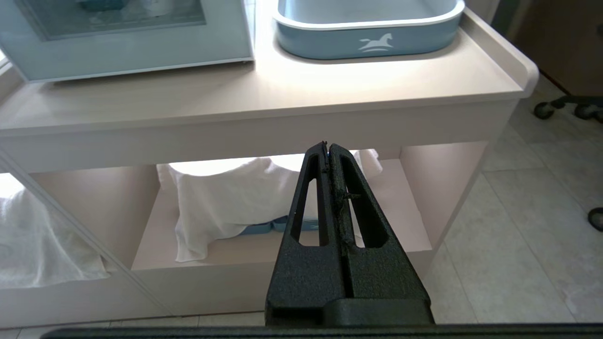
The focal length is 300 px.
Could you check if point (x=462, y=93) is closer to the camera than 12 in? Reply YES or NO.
NO

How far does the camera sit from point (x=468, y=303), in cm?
~109.9 cm

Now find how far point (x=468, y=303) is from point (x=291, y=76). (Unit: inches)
~42.2 in

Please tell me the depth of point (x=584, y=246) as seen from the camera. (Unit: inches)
~48.4 in

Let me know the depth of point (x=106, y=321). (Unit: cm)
~106.1 cm

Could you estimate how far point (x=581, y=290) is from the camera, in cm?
~112.3 cm

